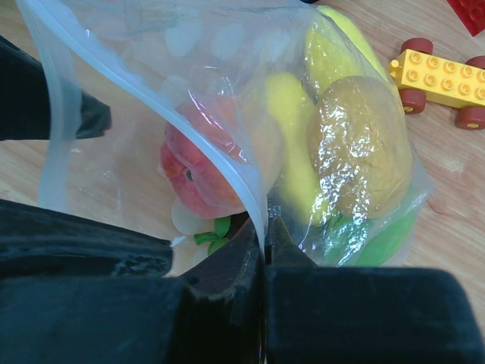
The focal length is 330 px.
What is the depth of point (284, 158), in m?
0.179
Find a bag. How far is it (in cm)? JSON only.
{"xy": [245, 86], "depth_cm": 19.3}
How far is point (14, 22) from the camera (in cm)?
26.4
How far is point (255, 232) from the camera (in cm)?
11.6
